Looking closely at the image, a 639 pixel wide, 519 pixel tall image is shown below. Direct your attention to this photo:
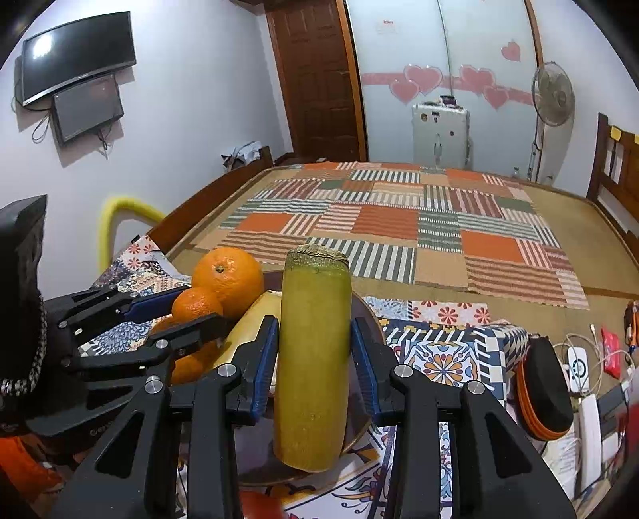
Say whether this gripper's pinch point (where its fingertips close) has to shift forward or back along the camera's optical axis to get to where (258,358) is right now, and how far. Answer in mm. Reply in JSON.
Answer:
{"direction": "back", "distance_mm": 45}

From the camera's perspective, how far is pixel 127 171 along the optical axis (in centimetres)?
101.3

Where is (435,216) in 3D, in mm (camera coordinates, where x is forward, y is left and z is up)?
(664, -367, 145)

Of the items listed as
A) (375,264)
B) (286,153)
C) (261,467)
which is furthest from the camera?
(286,153)

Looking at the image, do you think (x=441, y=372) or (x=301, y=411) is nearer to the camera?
(x=301, y=411)

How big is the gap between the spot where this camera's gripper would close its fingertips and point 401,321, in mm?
110

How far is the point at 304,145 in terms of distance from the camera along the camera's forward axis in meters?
2.562

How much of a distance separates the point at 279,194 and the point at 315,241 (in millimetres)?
394

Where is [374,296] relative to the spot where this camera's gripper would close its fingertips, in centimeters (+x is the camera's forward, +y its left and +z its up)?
(34.7, -12.2, -2.5)

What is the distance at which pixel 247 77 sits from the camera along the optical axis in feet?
5.844

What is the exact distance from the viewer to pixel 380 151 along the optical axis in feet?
5.840

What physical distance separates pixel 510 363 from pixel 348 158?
2593 millimetres

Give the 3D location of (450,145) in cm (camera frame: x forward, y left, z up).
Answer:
(121.4, -85.0, 73.0)

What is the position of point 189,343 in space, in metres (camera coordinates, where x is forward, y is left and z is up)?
(0.123, 0.069, -0.045)

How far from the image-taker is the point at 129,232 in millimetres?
1096

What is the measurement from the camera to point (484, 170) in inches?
58.43

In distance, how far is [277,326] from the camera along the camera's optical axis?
0.114 m

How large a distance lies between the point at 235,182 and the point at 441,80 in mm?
1597

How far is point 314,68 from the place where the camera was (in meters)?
1.918

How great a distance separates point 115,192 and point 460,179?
1678mm

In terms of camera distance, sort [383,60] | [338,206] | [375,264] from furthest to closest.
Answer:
[383,60] → [338,206] → [375,264]

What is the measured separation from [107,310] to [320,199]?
2.600ft

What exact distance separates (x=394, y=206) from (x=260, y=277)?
644 mm

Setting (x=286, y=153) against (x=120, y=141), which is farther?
(x=286, y=153)

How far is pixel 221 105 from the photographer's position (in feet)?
5.234

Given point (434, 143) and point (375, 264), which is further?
point (434, 143)

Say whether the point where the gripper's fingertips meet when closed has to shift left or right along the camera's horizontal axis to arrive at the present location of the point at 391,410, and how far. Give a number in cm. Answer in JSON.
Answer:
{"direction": "right", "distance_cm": 2.3}
